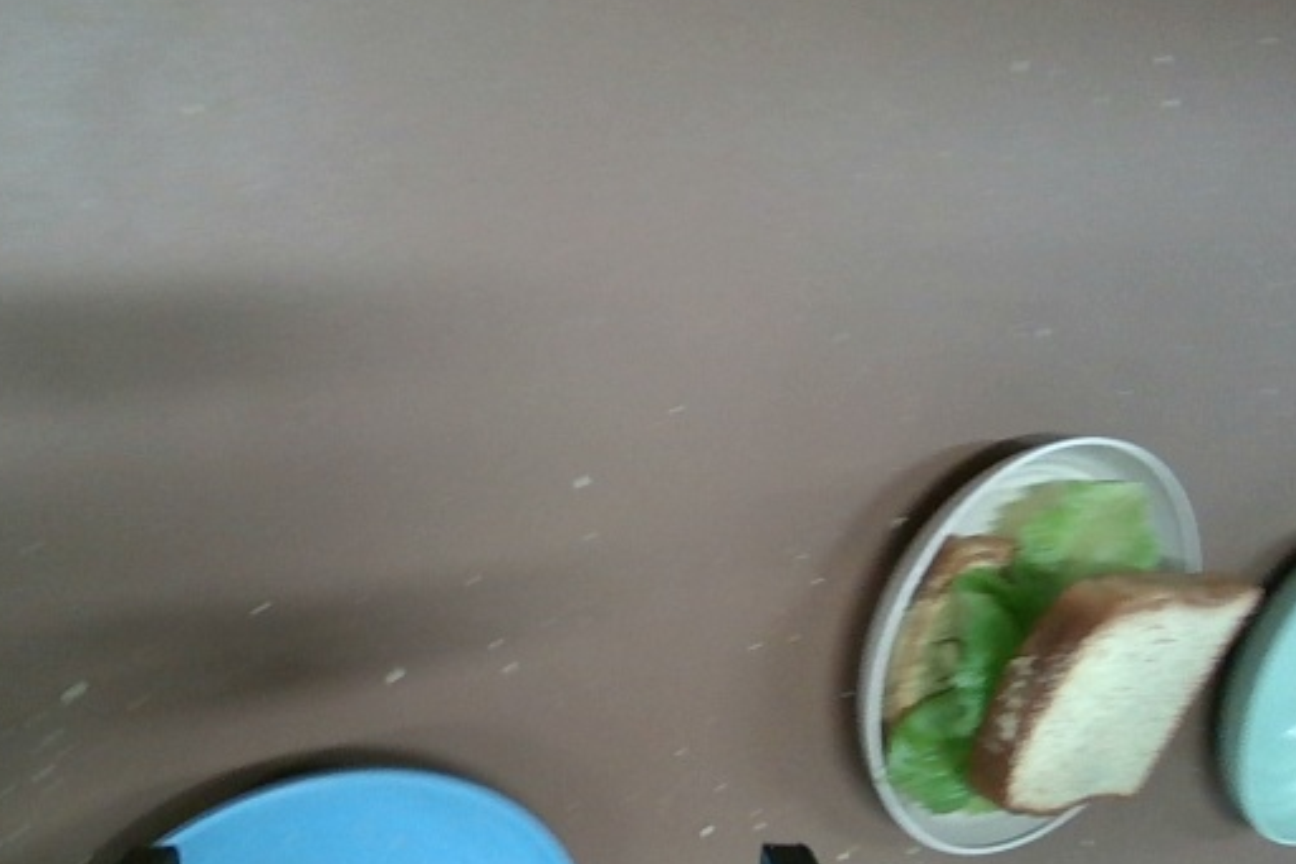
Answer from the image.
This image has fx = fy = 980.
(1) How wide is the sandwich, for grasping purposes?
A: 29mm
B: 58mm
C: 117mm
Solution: C
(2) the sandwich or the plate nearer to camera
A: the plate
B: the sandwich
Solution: B
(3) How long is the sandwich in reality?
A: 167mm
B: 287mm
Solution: A
